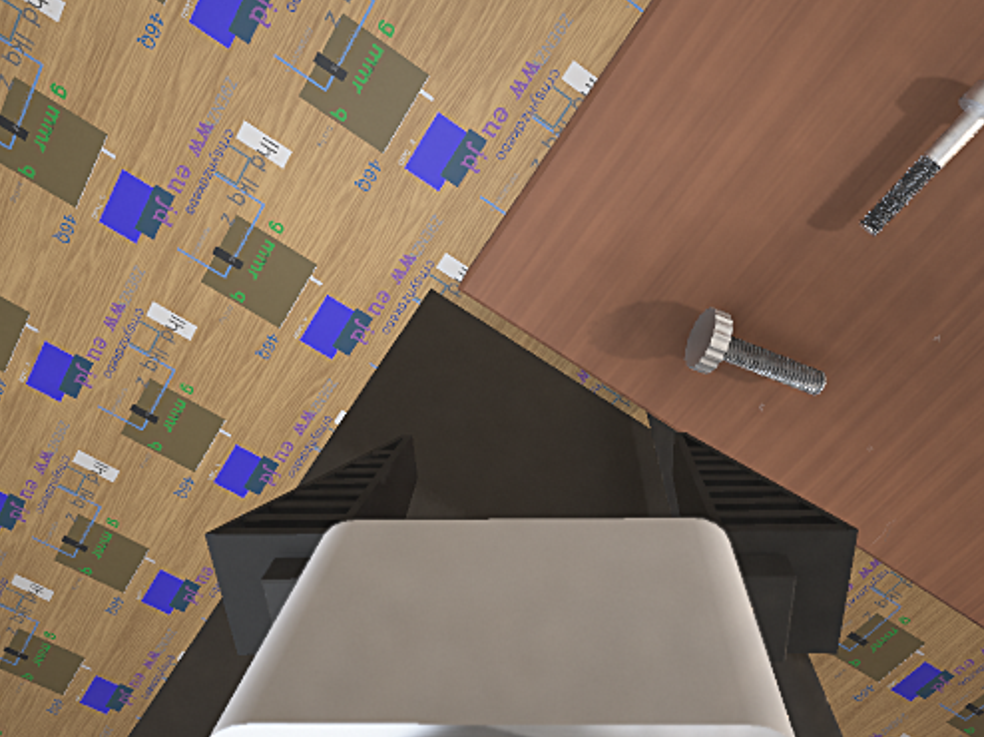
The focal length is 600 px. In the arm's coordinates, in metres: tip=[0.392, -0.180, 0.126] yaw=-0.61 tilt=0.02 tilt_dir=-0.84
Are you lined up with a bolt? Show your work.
Bolt: pixel (720, 343)
Where the gripper would land: (552, 324)
Offset right in the image ≈ 0.059 m
Offset up in the image ≈ 0.001 m
Image right, in the arm's axes = (cos(yaw), sin(yaw)) = (cos(-0.61), sin(-0.61)) = (0.820, -0.573)
Image up, in the arm's axes = (-sin(yaw), cos(yaw)) = (0.573, 0.820)
Move = offset right × image right + offset up × image up = 0.059 × (0.820, -0.573) + 0.001 × (0.573, 0.820) = (0.049, -0.033) m
Goal = tip + move = (0.392, -0.180) + (0.049, -0.033) = (0.441, -0.213) m
Distance to move = √(0.049² + (-0.033)²) = 0.059 m
Lined up (within 0.02 m)? 0.059 ≥ 0.02, so no
